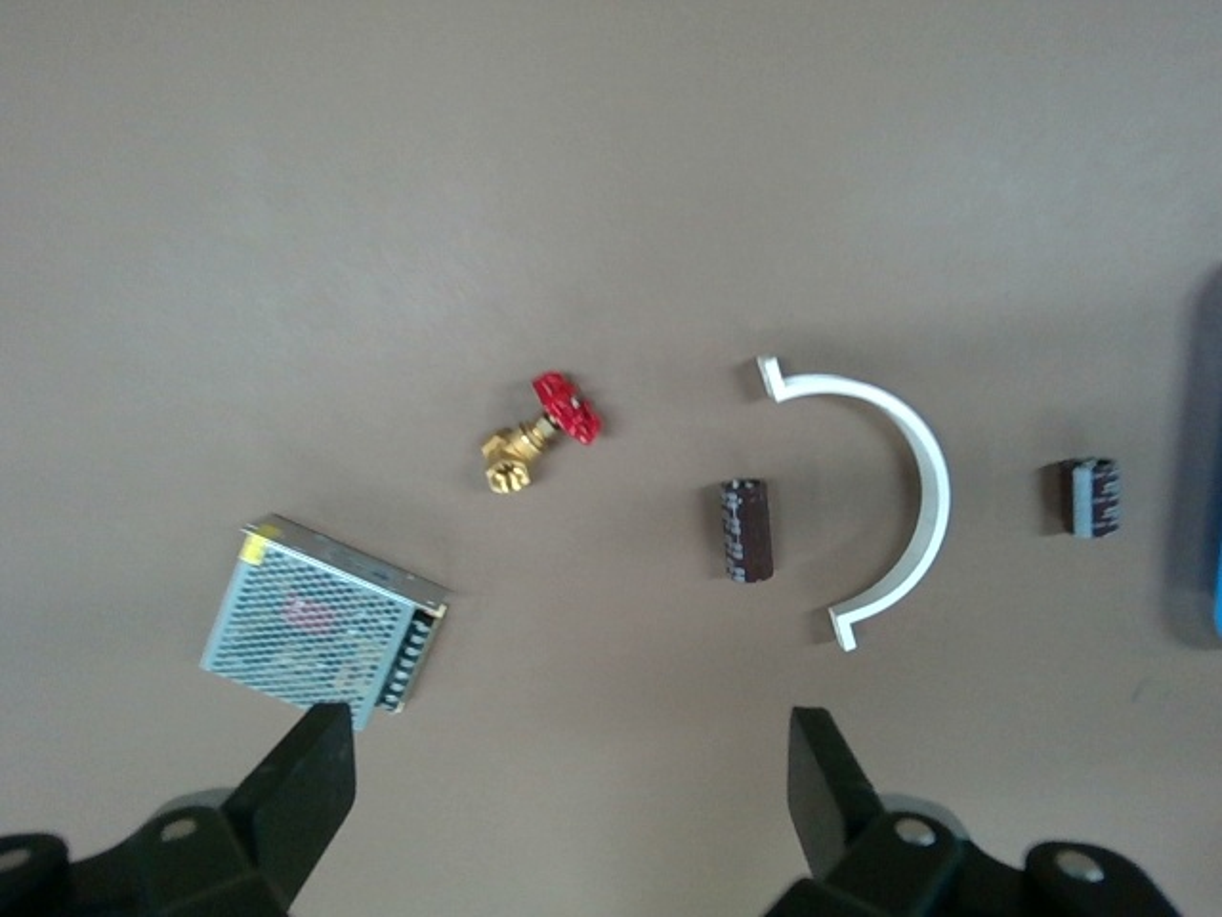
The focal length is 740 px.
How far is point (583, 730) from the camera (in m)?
0.520
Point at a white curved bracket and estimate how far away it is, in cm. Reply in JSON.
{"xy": [919, 554], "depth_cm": 47.6}
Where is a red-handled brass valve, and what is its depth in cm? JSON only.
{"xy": [510, 449], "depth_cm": 45.4}
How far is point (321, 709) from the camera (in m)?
0.142
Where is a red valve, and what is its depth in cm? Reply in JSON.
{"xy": [566, 405], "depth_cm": 43.5}
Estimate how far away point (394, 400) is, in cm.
47.2
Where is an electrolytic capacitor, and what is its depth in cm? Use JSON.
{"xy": [745, 495], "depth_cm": 45.8}
